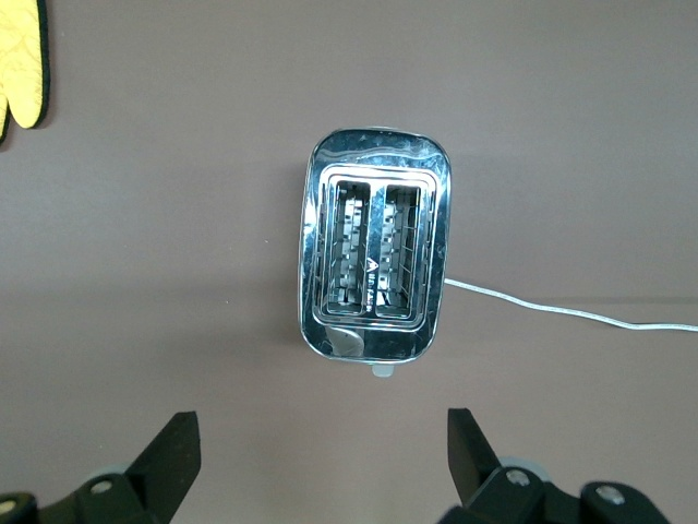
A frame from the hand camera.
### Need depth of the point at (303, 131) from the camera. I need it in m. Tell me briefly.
I'd estimate 0.607 metres.

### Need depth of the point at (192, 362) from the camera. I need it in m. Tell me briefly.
I'd estimate 0.643 metres.

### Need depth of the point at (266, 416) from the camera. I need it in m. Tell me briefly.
I'd estimate 0.653 metres.

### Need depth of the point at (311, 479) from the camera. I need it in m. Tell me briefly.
I'd estimate 0.666 metres.

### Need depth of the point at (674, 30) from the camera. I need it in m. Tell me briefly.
I'd estimate 0.595 metres.

